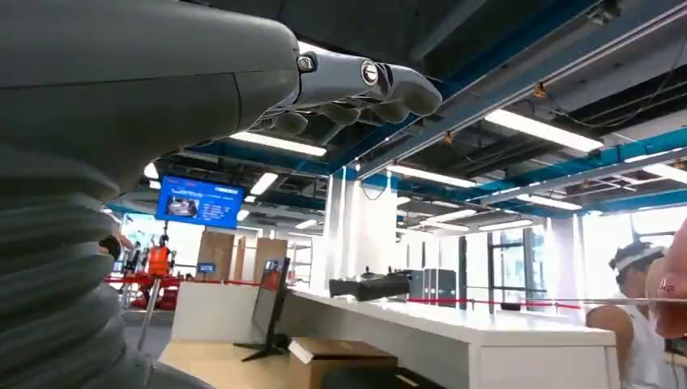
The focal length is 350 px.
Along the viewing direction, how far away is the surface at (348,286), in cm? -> 78.3 cm
